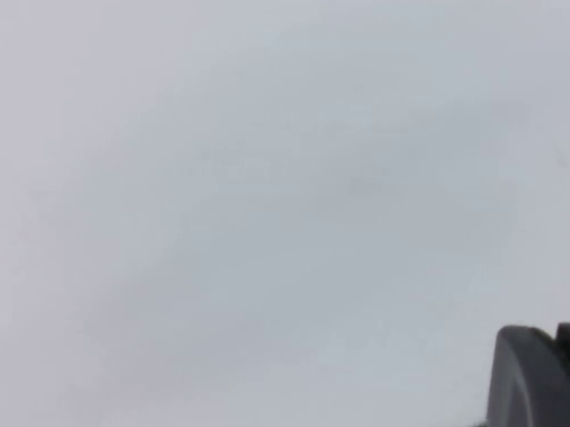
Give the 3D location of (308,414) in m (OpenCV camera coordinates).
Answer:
(0.016, 0.140, 0.480)

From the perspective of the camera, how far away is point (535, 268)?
442 mm

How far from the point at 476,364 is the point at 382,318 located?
0.406ft

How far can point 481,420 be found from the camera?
1.841ft

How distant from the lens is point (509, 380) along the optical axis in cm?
10.2

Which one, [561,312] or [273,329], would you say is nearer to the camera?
[273,329]

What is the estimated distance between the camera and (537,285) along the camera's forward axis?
45.8 centimetres

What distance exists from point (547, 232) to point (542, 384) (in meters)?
0.355

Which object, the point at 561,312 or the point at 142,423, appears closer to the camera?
the point at 142,423

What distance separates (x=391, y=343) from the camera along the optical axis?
1.477ft

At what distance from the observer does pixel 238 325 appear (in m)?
0.393

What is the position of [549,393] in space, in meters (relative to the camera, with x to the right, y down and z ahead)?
(0.033, 0.023, 0.087)

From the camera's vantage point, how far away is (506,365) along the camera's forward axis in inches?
4.11

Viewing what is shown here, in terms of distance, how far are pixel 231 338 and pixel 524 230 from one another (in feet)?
0.606

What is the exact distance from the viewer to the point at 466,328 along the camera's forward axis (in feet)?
1.534

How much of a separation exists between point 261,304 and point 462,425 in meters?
0.258

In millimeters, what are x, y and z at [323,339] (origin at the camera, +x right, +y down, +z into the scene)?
(24, 78, 423)

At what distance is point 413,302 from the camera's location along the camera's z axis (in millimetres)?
426

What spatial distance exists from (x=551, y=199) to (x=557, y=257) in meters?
0.055

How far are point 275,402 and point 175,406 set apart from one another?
0.232 ft
